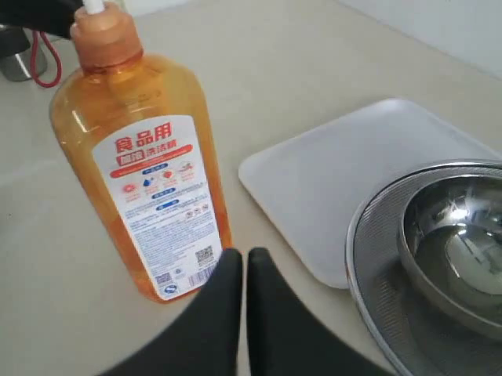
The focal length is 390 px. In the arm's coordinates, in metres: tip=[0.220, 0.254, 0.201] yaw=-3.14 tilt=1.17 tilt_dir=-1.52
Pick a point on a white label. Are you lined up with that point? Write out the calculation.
White label: pixel (161, 197)
Where the gripper would land if lowered vertically: below the picture
Gap right in the picture ≈ -0.066 m
Gap up in the picture ≈ 0.112 m
Picture right, in the arm's axes = (cos(yaw), sin(yaw)) = (cos(-3.14), sin(-3.14)) = (-1.000, -0.002)
Picture up, in the arm's axes = (-sin(yaw), cos(yaw)) = (0.002, -1.000)
Move = gap right × picture right + gap up × picture up = -0.066 × (-1.000, -0.002) + 0.112 × (0.002, -1.000) = (0.066, -0.112) m
Target = tip + move = (0.220, 0.254) + (0.066, -0.112) = (0.286, 0.142) m
Length of the move = √(0.066² + (-0.112)²) = 0.130 m
Lined up (within 0.02 m)? 0.130 ≥ 0.02, so no
